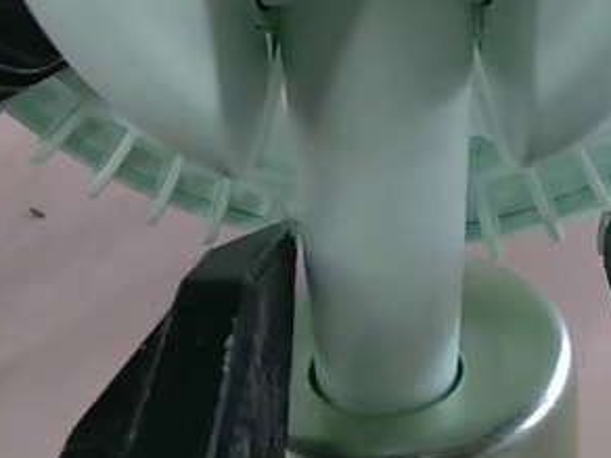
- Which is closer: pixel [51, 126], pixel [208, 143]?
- pixel [208, 143]
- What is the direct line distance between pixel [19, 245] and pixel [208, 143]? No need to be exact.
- 240mm
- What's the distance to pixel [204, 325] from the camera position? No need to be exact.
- 71mm
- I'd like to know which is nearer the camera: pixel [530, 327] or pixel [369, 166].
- pixel [369, 166]
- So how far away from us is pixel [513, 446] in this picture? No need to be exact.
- 102mm
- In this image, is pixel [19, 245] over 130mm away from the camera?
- yes
